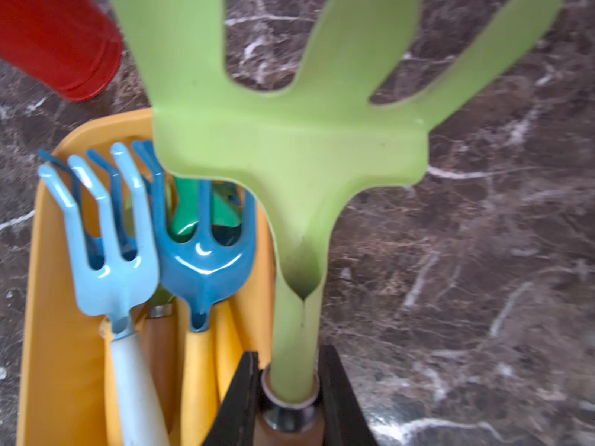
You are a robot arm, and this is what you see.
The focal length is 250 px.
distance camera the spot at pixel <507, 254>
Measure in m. 0.181 m
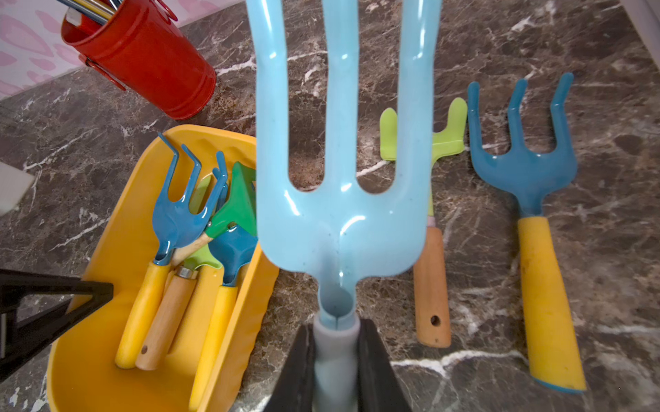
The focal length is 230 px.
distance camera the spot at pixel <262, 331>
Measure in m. 0.220 m
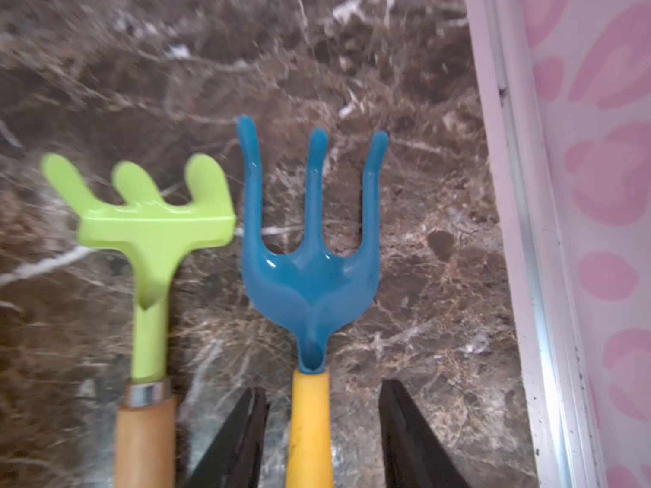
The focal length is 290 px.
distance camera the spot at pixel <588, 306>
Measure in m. 0.230 m
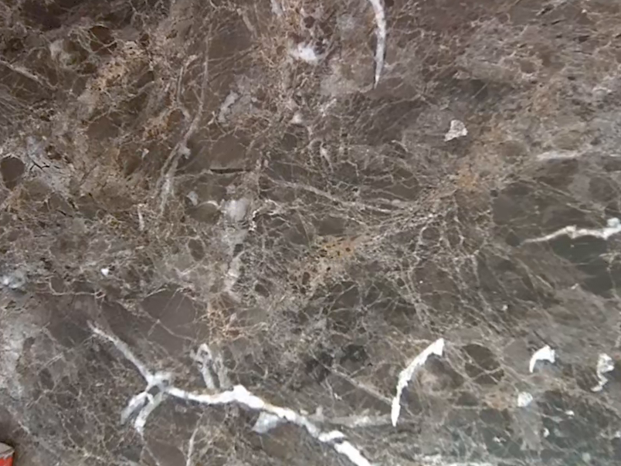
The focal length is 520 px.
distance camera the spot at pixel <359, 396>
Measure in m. 0.238 m
